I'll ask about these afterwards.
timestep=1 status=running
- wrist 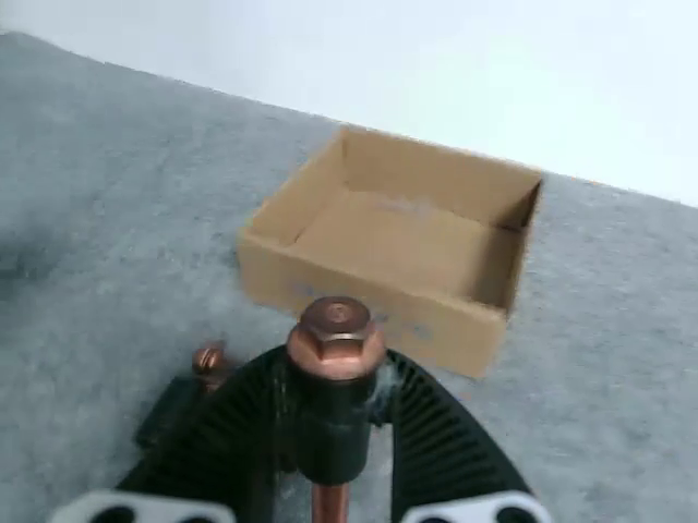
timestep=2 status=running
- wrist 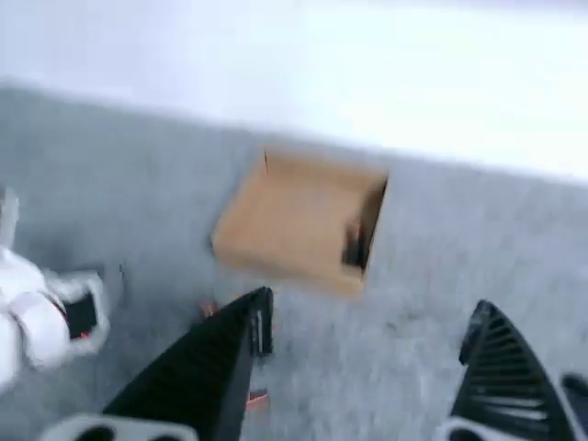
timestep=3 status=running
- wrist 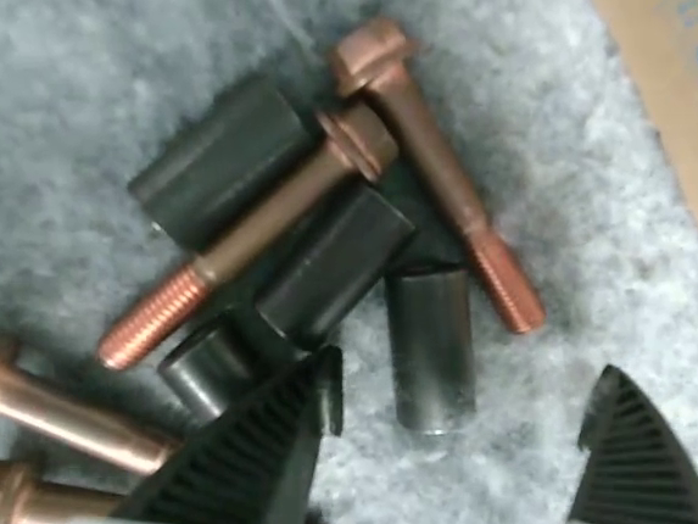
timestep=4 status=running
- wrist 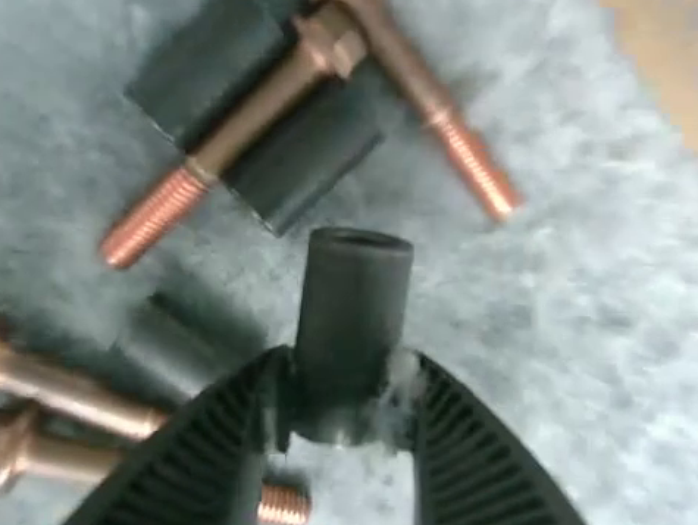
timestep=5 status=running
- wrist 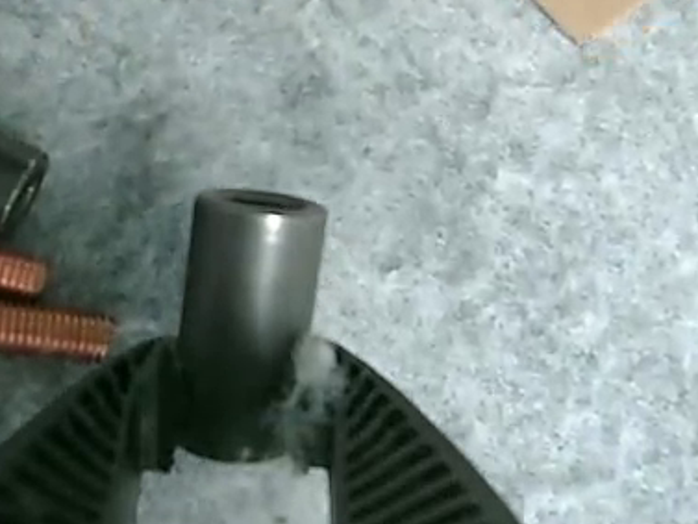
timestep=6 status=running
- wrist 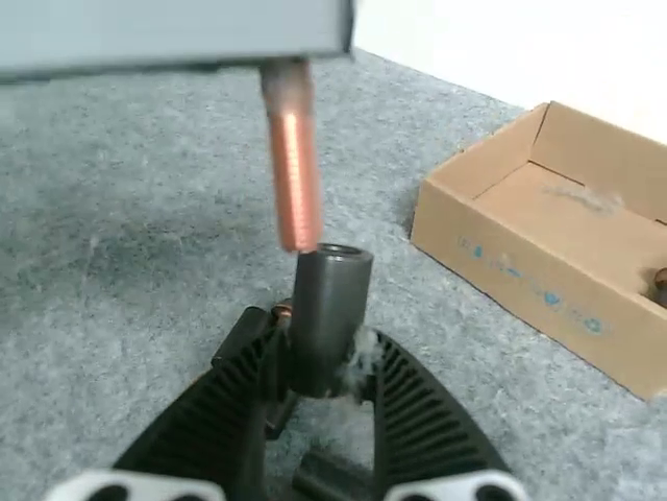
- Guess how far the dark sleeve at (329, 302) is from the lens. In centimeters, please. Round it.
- 11 cm
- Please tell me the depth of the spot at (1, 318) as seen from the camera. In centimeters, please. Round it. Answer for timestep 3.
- 12 cm
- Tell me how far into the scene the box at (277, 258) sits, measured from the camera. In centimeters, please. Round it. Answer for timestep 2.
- 40 cm
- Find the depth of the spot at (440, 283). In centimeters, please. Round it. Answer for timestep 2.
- 41 cm
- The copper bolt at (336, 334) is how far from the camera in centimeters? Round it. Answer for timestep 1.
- 10 cm
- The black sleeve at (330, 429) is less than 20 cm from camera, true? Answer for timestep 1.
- yes
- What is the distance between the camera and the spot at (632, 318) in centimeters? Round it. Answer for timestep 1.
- 31 cm
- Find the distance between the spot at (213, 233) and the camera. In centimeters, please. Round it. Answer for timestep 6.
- 30 cm
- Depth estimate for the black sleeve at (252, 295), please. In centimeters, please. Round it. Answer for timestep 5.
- 11 cm
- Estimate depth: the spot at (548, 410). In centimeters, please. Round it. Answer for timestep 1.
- 26 cm
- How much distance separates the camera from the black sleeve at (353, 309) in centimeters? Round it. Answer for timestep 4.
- 11 cm
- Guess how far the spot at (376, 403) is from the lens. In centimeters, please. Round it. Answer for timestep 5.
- 11 cm
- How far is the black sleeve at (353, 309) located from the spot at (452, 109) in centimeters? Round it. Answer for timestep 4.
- 6 cm
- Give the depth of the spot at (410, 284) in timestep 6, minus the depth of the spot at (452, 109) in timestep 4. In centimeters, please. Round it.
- 12 cm
